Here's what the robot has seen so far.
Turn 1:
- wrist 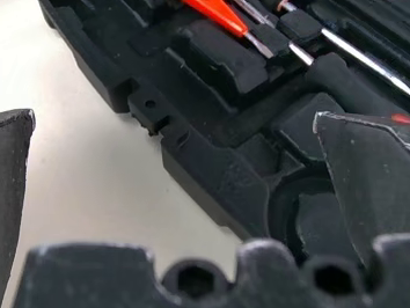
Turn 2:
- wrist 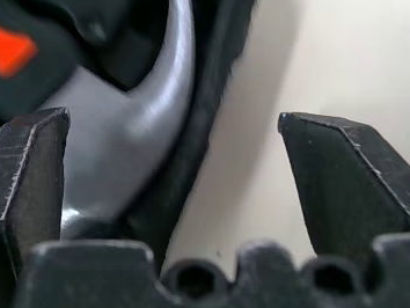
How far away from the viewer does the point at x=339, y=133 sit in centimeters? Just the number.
8.1

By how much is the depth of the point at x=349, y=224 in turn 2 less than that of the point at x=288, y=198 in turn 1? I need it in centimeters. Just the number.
12.5

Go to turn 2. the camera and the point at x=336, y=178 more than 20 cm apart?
No

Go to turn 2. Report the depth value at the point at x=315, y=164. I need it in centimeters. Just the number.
9.0

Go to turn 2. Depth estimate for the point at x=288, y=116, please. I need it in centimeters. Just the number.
10.3

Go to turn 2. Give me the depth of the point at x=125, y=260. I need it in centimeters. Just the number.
5.6

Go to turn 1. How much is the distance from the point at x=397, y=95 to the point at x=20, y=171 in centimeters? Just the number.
20.5

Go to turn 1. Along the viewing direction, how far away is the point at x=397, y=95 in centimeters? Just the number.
24.2

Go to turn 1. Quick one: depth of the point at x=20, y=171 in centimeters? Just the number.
9.1

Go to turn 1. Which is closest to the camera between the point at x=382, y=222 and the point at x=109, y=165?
point at x=382, y=222

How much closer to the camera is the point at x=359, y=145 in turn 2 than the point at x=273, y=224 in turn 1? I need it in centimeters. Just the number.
11.6

